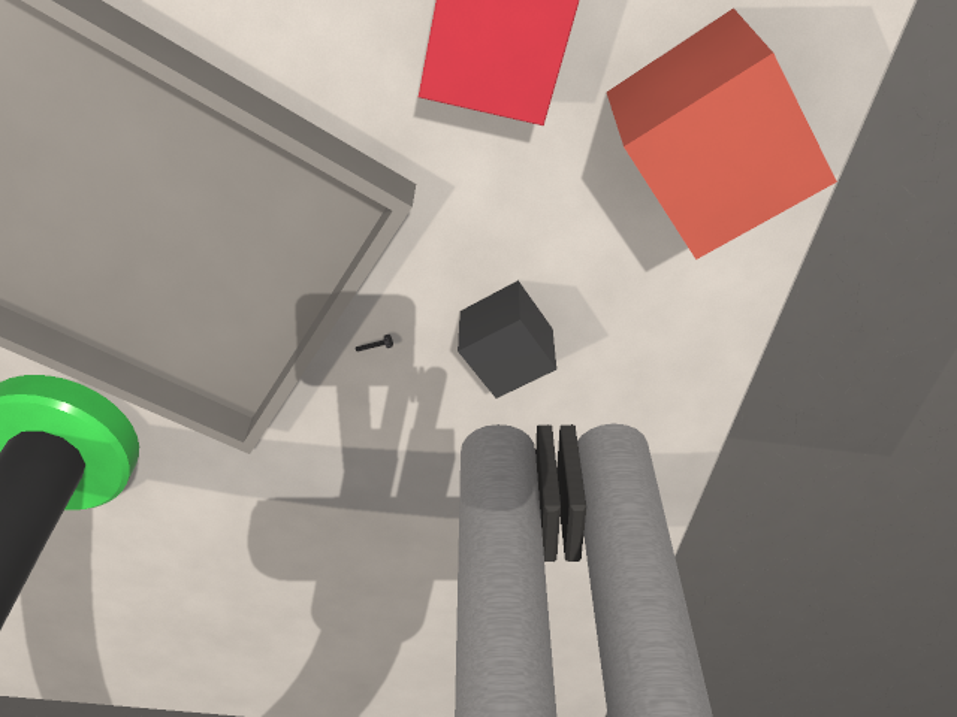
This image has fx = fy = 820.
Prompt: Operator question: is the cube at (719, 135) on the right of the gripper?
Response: yes

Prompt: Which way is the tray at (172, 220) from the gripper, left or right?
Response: left

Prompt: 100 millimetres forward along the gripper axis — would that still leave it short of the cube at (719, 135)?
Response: yes

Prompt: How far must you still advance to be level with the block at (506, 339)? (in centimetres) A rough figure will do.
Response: 23 centimetres

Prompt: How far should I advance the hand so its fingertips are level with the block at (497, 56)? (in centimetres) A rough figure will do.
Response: 24 centimetres

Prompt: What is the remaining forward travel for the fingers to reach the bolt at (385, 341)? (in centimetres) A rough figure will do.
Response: 26 centimetres

